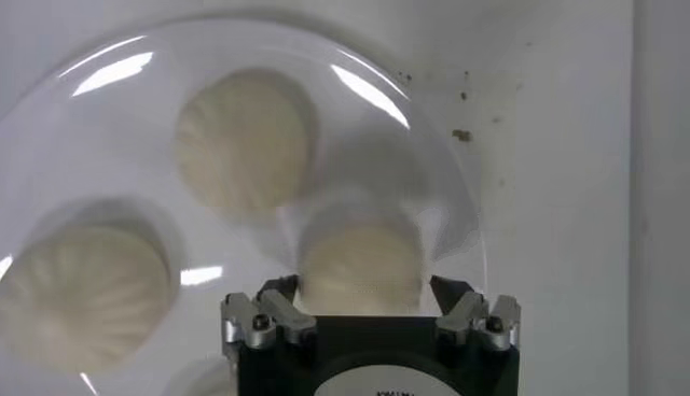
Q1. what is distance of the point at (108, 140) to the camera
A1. about 0.212 m

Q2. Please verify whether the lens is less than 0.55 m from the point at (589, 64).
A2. yes

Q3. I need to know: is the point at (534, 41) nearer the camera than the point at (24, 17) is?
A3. no

